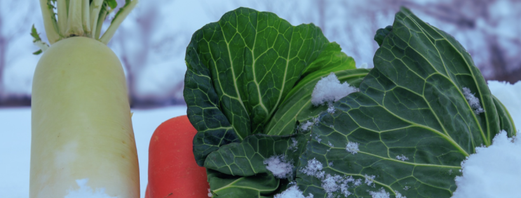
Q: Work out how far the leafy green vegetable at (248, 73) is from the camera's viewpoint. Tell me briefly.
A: Depth: 341 mm.
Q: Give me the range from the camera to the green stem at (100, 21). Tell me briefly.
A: Around 451 mm.
